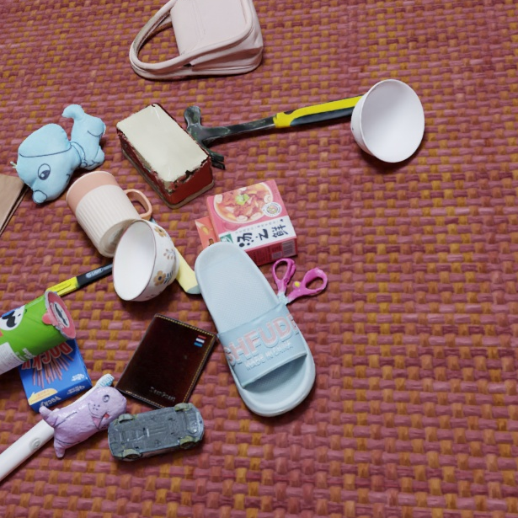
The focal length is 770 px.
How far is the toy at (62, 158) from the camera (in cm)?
122.6
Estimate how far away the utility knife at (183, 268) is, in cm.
111.5
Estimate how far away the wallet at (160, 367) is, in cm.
101.7
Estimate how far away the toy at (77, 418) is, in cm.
96.9
